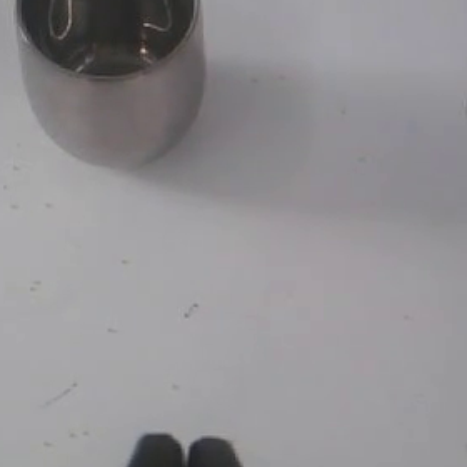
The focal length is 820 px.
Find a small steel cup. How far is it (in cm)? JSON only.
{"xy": [107, 0], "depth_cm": 34.4}
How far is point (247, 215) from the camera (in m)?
0.362
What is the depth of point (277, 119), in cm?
37.9
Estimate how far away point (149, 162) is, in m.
0.366
